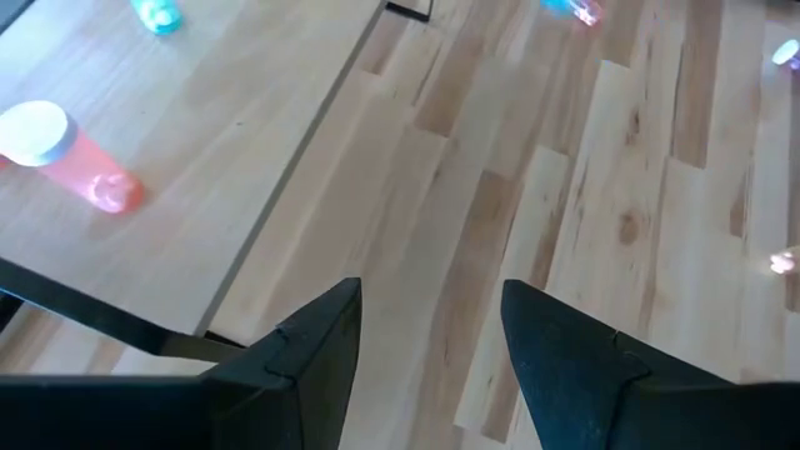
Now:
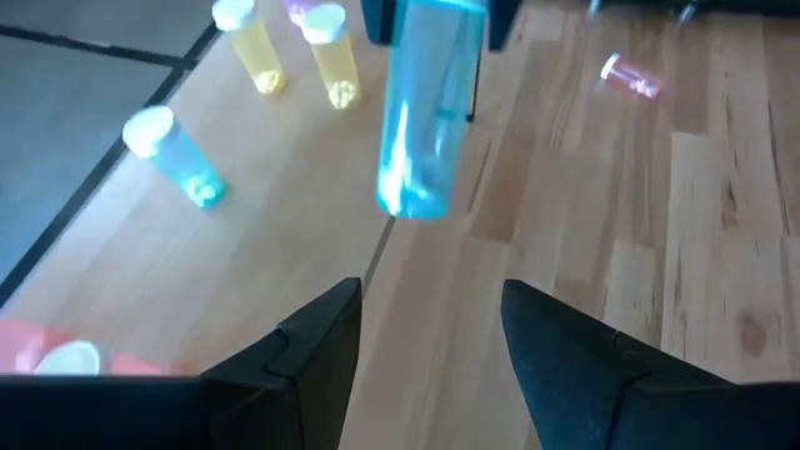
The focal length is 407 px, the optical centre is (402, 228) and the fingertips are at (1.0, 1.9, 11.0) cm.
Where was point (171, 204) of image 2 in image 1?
[122, 26]
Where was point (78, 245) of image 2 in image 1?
[13, 54]
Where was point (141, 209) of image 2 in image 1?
[88, 27]
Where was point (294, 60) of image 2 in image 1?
out of view
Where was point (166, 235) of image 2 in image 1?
[118, 54]
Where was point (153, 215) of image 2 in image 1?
[101, 34]
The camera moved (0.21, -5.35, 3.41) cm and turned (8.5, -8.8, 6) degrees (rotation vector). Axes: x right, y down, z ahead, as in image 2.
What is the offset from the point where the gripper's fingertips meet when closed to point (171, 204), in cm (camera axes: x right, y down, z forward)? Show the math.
Match in image 1: (122, 26)
Lens distortion: small
Corrected for the turn = (122, 26) rotated by (-8.5, 8.8, -6) degrees = (204, 133)
Disparity in y = 133 - 204 = -71 px
Pixels from centre = 133 - 228 = -95 px
Depth = (focal length × move down - pixels from centre × move ahead) / disparity = (407 × (-5.35) - (-95) × 3.41) / (-71) = (-2177.45 - (-323.95)) / (-71) = -1853.5 / (-71) = 26.1 cm
Right of the camera = (x - centre x) × depth / focal length = (171 - 402) × 26.1 / 407 = -14.8 cm
Down from the camera = (y - centre y) × depth / focal length = (204 - 228) × 26.1 / 407 = -1.5 cm
Offset = (right, down, depth) - fingertips = (-14.8, -1.5, 26.1) - (1.0, 1.9, 11.0) = (-15.8, -3.4, 15.1) cm
Between the fingers? no
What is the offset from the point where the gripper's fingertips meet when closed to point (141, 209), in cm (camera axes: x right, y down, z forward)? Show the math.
Match in image 1: (88, 27)
Lens distortion: small
Corrected for the turn = (88, 27) rotated by (-8.5, 8.8, -6) degrees = (177, 138)
Disparity in y = 138 - 209 = -71 px
Pixels from centre = 138 - 228 = -90 px
Depth = (focal length × move down - pixels from centre × move ahead) / disparity = (407 × (-5.35) - (-90) × 3.41) / (-71) = (-2177.45 - (-306.9)) / (-71) = -1870.55 / (-71) = 26.3 cm
Right of the camera ≈ -17.1 cm
Down from the camera ≈ -1.3 cm
Offset = (right, down, depth) - fingertips = (-17.1, -1.3, 26.3) - (1.0, 1.9, 11.0) = (-18.1, -3.2, 15.3) cm
Between the fingers? no
